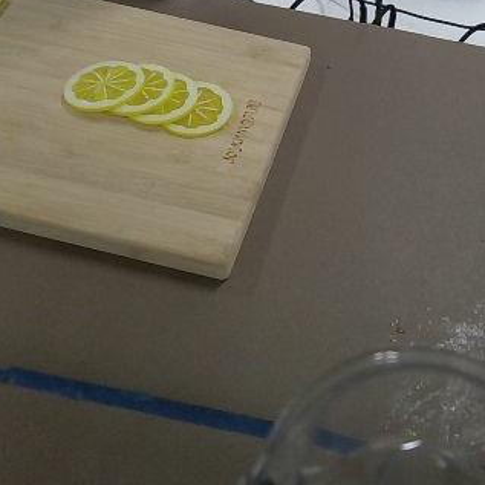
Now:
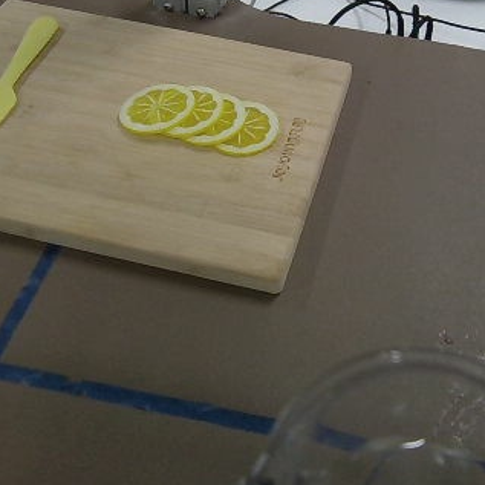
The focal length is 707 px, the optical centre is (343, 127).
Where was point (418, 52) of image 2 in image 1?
[380, 39]
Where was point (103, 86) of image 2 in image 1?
[47, 61]
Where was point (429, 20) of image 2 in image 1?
[392, 9]
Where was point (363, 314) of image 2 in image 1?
[313, 302]
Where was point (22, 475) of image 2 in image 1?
out of view
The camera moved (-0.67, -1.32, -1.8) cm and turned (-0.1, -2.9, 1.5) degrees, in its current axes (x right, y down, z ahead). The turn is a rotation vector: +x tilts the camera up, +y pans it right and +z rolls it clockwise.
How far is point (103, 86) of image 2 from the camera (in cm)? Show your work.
In image 1: (47, 61)
Lens distortion: small
Corrected for the turn = (47, 61) rotated by (0.1, 2.9, -1.5) degrees = (87, 68)
Shift in y = 68 - 86 = -18 px
Pixels from centre = 68 - 127 = -59 px
Depth = (focal length * move down - pixels from centre * move ahead) / shift = (707 * (-1.32) - (-59) * (-1.8)) / (-18) = (-933.24 - 106.2) / (-18) = -1039.44 / (-18) = 57.7 cm
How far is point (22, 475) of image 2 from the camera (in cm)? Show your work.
In image 1: out of view, so can't triangulate
Depth ~ 37.4 cm
